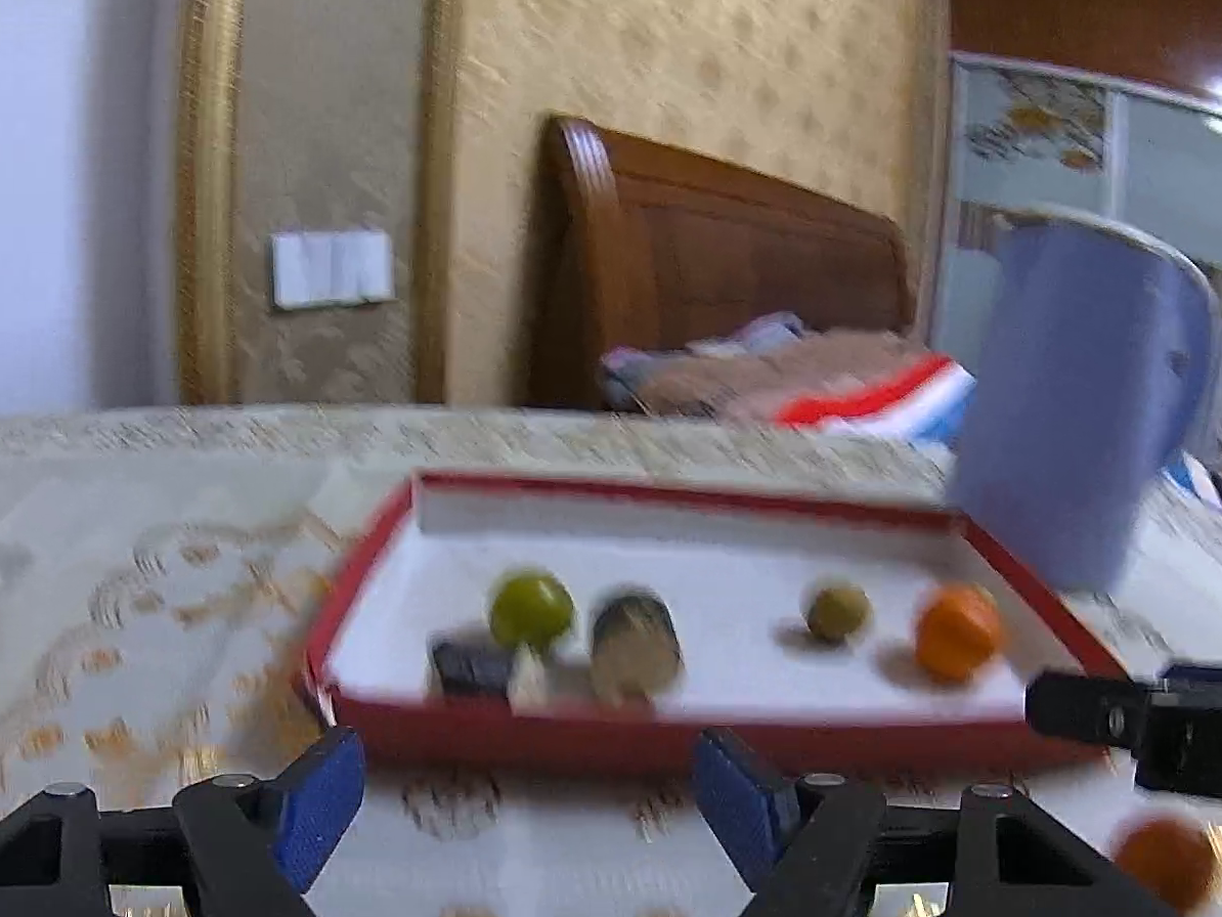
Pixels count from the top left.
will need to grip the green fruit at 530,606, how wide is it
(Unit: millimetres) My estimate is 34 mm.
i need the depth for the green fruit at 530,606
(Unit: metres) Looks like 0.300 m.
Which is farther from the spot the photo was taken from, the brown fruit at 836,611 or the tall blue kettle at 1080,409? The tall blue kettle is farther.
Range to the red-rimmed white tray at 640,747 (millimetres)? I'd estimate 236 mm.
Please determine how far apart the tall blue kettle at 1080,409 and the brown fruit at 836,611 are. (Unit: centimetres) That's roughly 23.6 cm.
